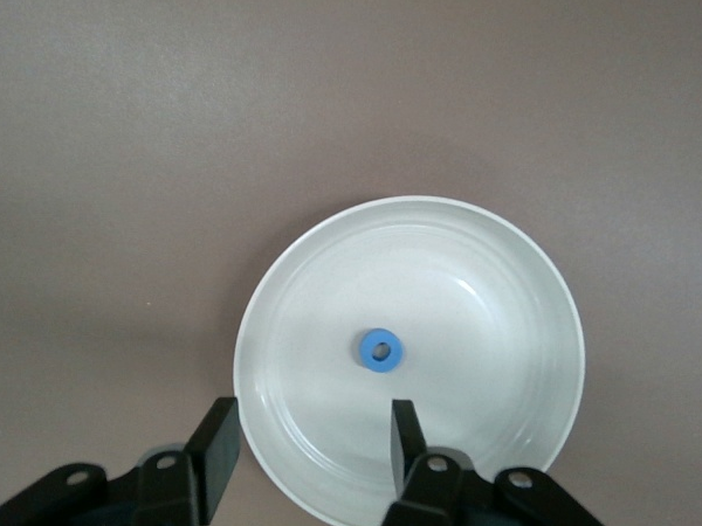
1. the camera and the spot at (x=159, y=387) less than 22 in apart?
Yep.
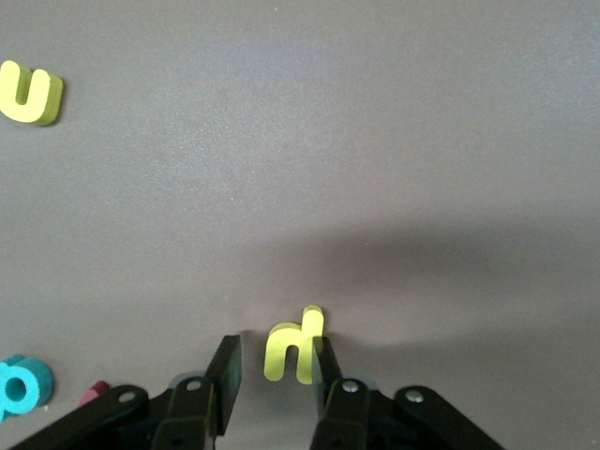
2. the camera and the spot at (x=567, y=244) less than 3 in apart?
Nope.
